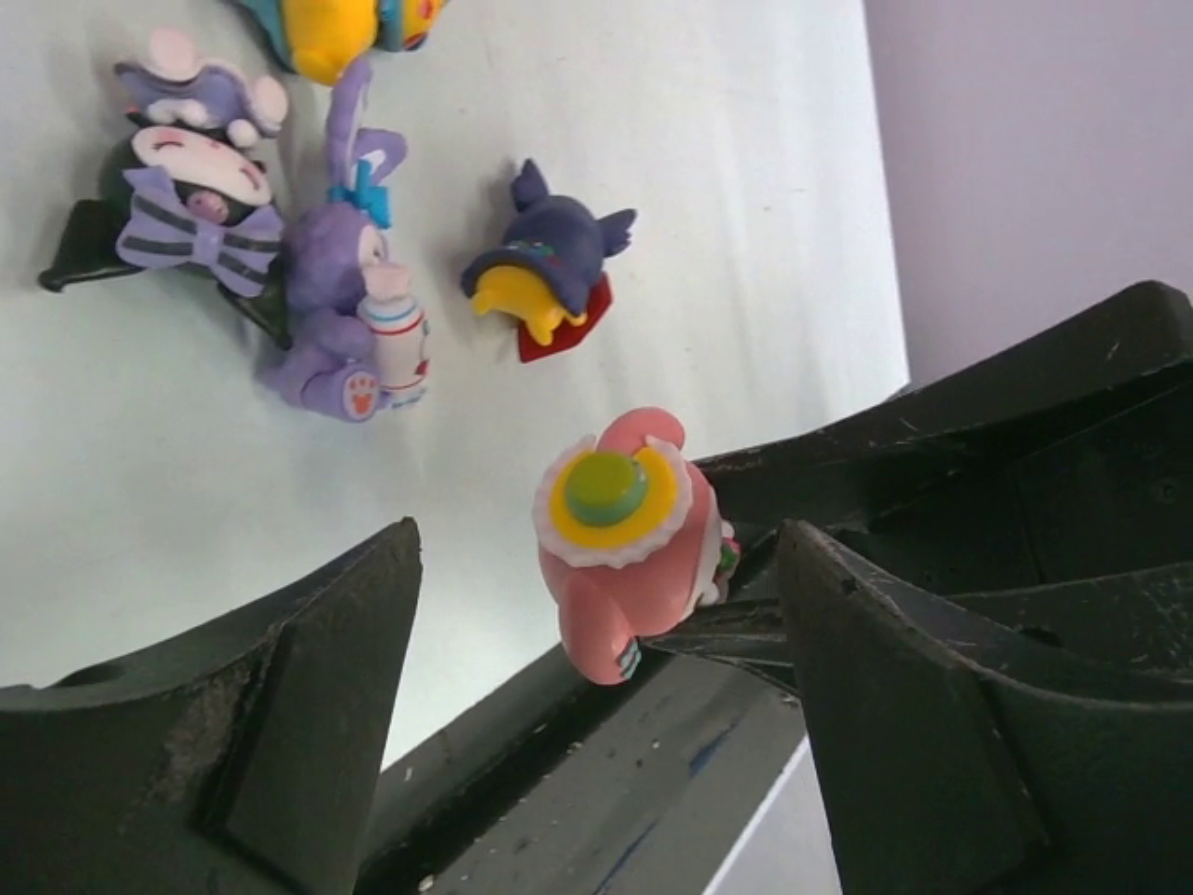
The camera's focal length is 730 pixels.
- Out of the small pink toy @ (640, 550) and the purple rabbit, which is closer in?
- The small pink toy.
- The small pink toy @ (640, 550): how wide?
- Roughly 1.5 inches.
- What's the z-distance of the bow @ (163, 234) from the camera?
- Roughly 5.9 inches.
